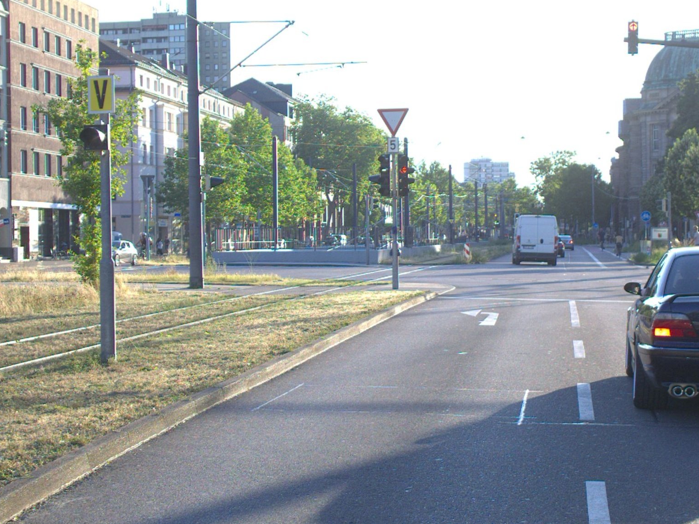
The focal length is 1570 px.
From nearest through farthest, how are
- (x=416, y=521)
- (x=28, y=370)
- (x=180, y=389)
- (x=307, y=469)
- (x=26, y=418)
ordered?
(x=416, y=521) < (x=307, y=469) < (x=26, y=418) < (x=180, y=389) < (x=28, y=370)

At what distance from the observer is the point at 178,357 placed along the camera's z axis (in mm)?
17472

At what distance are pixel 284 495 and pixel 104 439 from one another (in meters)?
1.99

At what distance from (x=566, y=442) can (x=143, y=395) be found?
3.98 m

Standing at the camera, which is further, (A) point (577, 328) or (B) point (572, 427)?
(A) point (577, 328)

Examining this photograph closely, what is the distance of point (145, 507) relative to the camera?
868cm

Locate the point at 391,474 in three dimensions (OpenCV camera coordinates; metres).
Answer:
(0.27, 1.33, 9.93)

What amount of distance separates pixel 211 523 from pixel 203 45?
111 ft

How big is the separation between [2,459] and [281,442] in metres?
2.27

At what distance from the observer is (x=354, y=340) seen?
20.6 meters

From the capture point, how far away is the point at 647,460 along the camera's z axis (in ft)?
34.9

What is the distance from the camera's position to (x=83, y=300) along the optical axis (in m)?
31.7

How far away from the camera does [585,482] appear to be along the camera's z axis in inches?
387

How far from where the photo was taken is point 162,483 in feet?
30.8

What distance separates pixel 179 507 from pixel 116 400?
4.50m

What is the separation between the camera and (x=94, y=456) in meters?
9.70

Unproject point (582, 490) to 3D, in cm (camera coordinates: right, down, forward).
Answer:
(141, 137, 949)

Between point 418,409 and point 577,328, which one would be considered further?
point 577,328

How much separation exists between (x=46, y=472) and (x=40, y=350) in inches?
446

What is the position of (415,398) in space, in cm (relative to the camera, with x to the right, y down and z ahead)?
(60, 123, 1416)

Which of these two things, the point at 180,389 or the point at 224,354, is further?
the point at 224,354

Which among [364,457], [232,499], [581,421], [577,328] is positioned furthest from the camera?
[577,328]

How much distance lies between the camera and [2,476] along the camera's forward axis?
9035 millimetres
